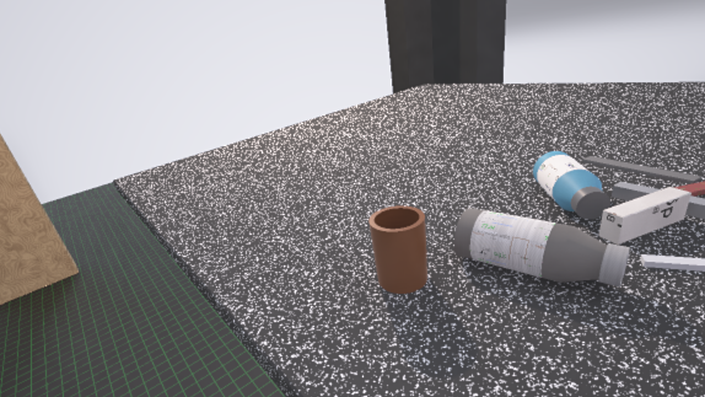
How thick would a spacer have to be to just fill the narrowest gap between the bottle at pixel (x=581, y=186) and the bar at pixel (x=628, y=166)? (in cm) 7
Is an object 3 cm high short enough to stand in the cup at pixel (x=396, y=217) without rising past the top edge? yes
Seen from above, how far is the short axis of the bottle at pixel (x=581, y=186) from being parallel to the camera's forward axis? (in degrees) 84
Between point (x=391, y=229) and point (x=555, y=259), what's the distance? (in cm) 13
